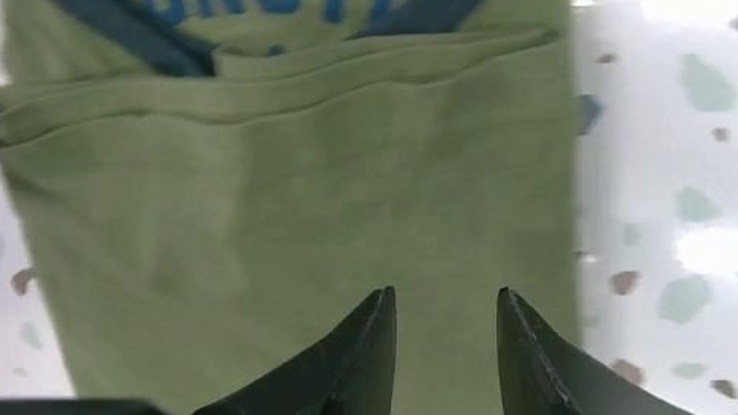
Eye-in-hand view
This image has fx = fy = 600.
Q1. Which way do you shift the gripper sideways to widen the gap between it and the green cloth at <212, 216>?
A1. right

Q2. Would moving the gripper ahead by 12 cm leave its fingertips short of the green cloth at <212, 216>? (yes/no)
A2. no

